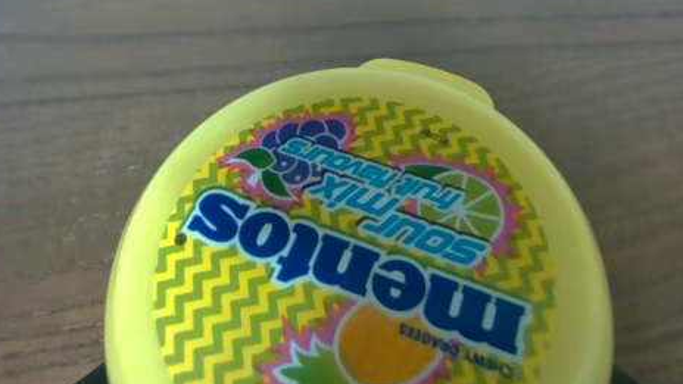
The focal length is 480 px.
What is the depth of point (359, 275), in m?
0.063
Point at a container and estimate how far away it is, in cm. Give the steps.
Location: (359, 281)
Opposite edges: (120, 242), (593, 240)
Size in pixels = √((593 - 120)² + (242 - 240)²) = 473 px
Real size ≈ 6.6 cm
Distance from the camera = focal length · real size / size in pixels = 480 · 6.6 / 473 = 6.7 cm
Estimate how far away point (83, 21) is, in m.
0.200
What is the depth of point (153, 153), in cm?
16.5
